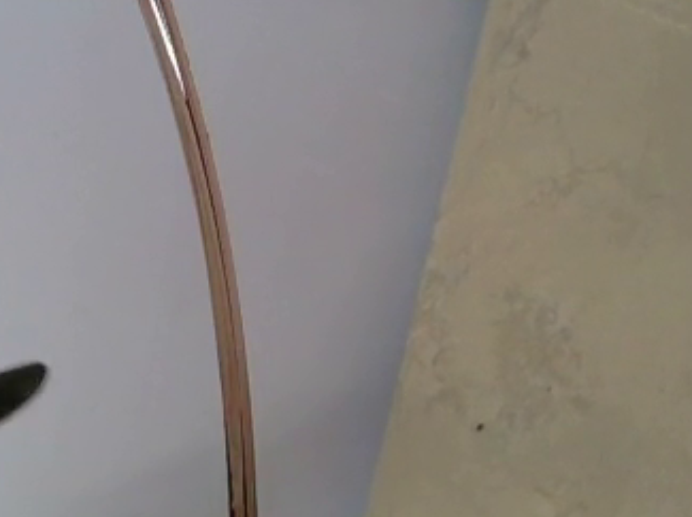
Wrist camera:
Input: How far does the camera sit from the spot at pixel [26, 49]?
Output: Measured from the camera, the spot at pixel [26, 49] is 0.715 metres away.
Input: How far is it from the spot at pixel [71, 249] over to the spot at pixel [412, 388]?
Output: The distance of the spot at pixel [71, 249] from the spot at pixel [412, 388] is about 0.330 metres.
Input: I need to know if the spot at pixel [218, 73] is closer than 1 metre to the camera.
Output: yep
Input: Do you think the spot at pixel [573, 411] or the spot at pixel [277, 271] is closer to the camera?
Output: Of the spot at pixel [277, 271] and the spot at pixel [573, 411], the one nearer the lens is the spot at pixel [573, 411].
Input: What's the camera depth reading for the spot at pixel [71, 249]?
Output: Seen from the camera, the spot at pixel [71, 249] lies at a depth of 0.727 metres.
